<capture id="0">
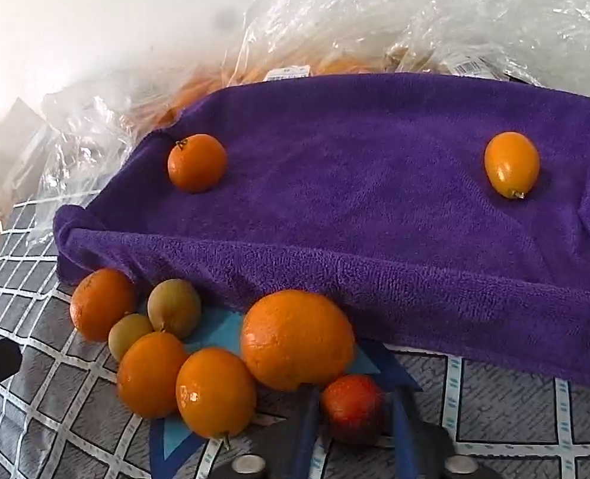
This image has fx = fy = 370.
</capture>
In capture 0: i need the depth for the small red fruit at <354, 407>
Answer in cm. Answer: 9.9 cm, roughly.
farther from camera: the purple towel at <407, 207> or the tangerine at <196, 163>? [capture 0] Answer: The tangerine is the farther one.
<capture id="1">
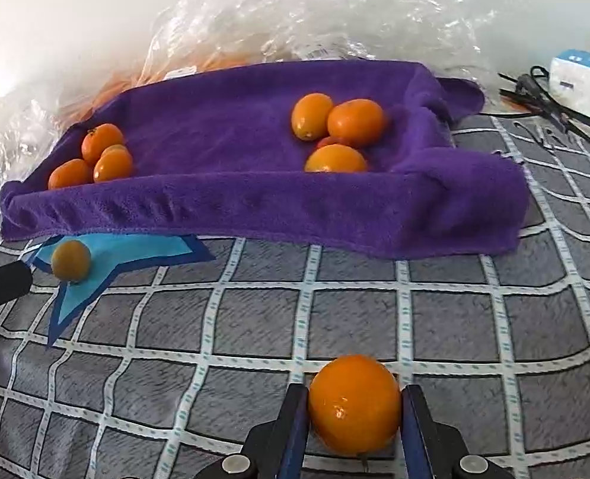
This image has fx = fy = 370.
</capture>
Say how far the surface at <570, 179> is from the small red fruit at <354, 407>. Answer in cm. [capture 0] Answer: That's roughly 18.5 cm.
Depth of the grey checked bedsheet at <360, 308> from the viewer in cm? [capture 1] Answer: Somewhere near 15.1 cm.
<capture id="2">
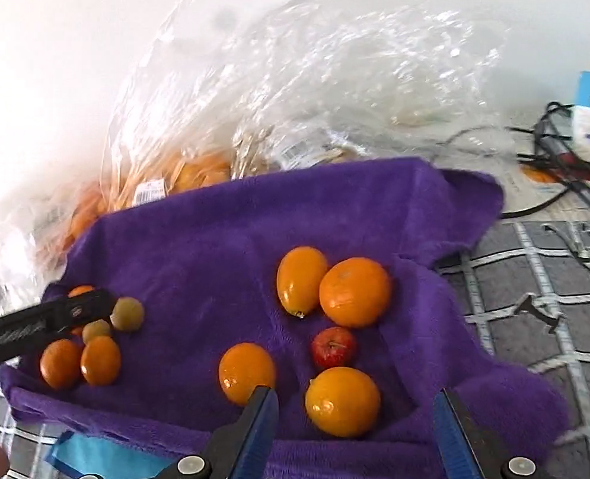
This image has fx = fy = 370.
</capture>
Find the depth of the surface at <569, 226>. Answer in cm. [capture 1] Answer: Approximately 16.2 cm.
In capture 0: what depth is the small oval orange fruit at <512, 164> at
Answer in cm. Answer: That's 16.1 cm.
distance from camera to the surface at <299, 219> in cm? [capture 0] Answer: 19.8 cm from the camera.
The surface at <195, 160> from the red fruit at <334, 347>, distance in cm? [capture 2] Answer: Straight line: 27.1 cm.
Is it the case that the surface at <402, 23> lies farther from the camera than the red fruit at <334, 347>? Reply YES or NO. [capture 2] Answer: YES
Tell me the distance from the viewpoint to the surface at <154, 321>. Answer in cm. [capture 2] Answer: The depth is 25.9 cm.
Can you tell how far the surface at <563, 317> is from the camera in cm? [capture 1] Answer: It's about 12.4 cm away.
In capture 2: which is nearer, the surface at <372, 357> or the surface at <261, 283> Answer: The surface at <372, 357> is closer to the camera.
